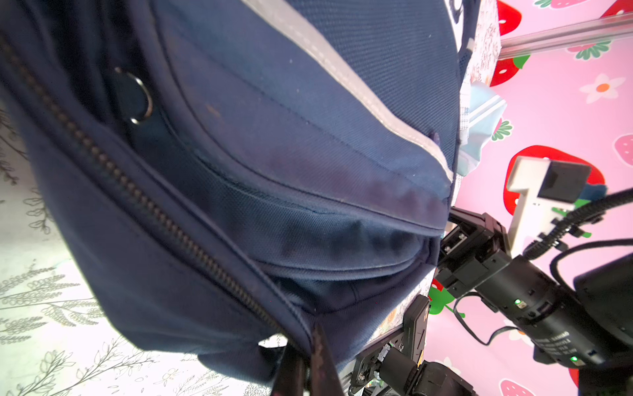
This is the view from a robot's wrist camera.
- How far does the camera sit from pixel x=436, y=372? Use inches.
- 15.0 inches
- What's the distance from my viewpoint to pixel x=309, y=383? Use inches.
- 2.7 inches
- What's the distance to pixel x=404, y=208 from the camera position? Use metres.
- 0.131 metres
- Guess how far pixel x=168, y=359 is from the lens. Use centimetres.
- 16.6 centimetres
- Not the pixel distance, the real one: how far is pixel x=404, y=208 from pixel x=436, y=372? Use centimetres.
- 39.8 centimetres
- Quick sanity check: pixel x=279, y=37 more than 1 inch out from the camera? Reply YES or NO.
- YES
